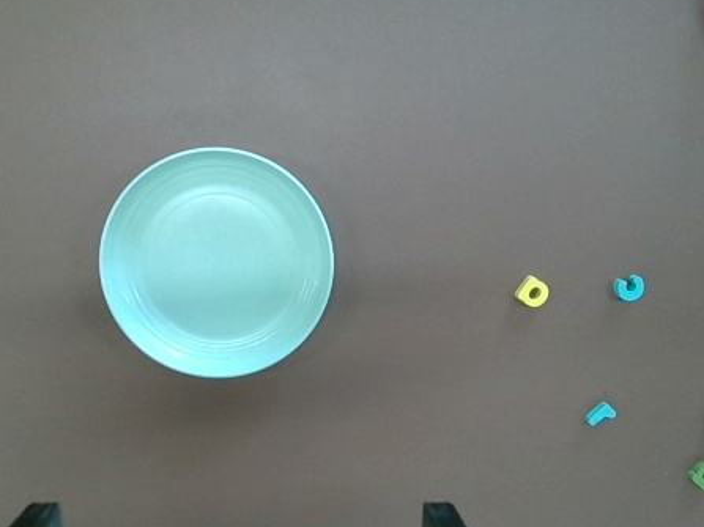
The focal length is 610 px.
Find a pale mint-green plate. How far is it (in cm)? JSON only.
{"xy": [216, 254], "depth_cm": 53.4}
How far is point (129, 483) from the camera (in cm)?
57.4
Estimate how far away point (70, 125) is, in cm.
51.6
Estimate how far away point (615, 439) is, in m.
0.587
